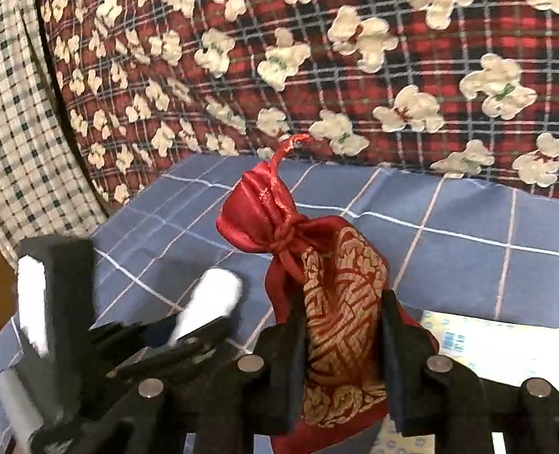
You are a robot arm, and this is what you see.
How far does the camera sit from the point at (534, 126) in mm? Roughly is fine.
248 millimetres.
How far does the camera sit from the point at (380, 281) in mm? Roughly is fine.
107 millimetres.
How far does the camera sit from the point at (168, 341) in mm? Roughly is fine.
243 millimetres.
How far does the camera sit from the point at (245, 1) in mm? Roughly is fine.
320 millimetres.
How far does the camera sit from the point at (394, 179) in mm? Roughly is fine.
378 millimetres.
